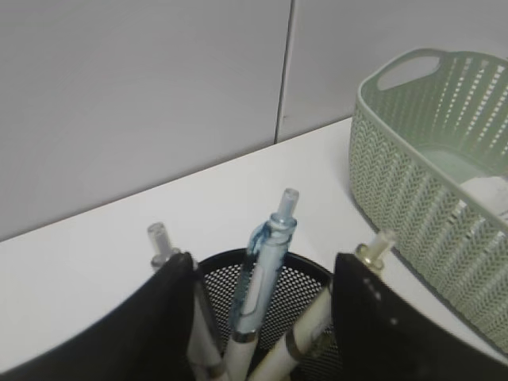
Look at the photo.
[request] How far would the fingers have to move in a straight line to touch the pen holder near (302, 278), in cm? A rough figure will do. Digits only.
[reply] 4
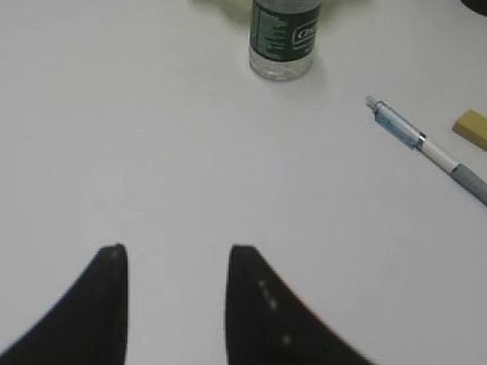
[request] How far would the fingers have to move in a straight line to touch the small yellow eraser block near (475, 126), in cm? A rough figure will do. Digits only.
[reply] 41
